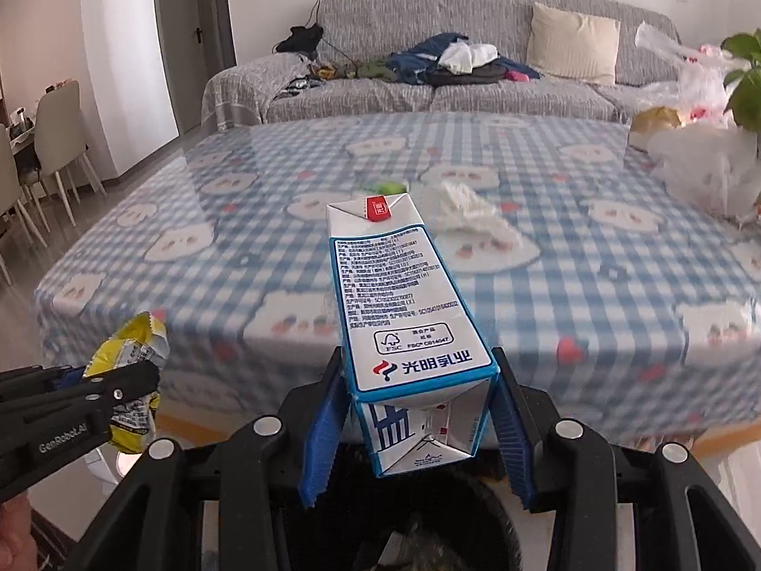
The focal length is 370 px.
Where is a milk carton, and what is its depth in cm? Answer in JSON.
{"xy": [421, 370], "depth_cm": 9.5}
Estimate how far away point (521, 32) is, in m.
1.452
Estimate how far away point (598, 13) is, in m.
1.370
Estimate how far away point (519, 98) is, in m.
1.111
